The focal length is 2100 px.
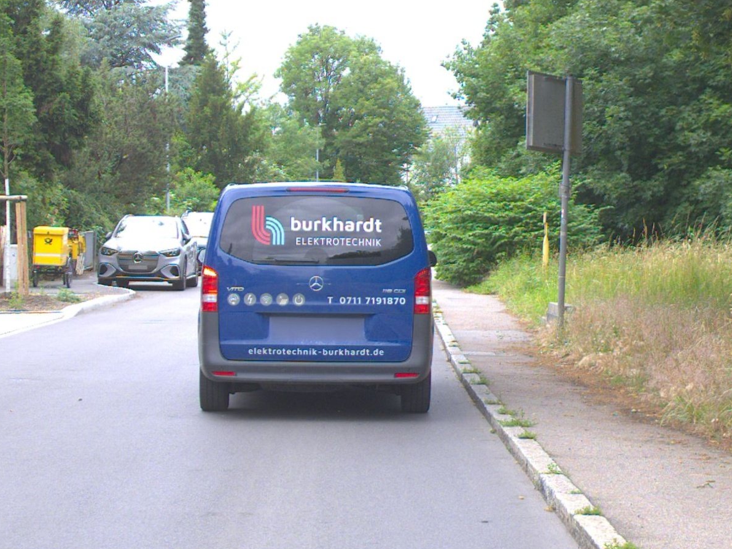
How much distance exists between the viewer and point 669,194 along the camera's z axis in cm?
4973

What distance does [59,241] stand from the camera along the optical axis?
43160 millimetres

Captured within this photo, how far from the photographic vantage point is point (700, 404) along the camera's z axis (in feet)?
52.1

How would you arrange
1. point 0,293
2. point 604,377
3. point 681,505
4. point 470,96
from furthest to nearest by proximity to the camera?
1. point 470,96
2. point 0,293
3. point 604,377
4. point 681,505

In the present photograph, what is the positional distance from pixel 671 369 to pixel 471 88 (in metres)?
43.9

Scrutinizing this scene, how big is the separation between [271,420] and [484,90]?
4522cm

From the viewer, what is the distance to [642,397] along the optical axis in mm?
18149

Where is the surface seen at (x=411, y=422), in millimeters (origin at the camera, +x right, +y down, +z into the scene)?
(358, 1149, 16513)

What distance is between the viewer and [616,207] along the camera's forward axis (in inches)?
1903

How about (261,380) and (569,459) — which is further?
(261,380)

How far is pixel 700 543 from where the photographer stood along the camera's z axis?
9684 mm

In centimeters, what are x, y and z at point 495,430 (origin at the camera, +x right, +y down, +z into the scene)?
(98, 117, 1592)

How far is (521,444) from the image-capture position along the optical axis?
1457cm

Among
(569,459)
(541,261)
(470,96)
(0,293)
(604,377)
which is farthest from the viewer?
(470,96)

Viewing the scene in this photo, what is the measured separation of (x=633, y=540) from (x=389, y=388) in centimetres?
630

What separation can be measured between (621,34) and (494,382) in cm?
3245

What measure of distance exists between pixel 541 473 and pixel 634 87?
37343 mm

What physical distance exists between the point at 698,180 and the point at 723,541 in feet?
132

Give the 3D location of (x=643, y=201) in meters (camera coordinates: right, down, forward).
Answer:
(6.56, -1.72, 49.82)

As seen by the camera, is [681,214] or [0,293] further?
[681,214]

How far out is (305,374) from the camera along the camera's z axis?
51.7 ft

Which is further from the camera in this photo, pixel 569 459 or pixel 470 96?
pixel 470 96

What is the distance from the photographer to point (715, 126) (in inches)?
1903
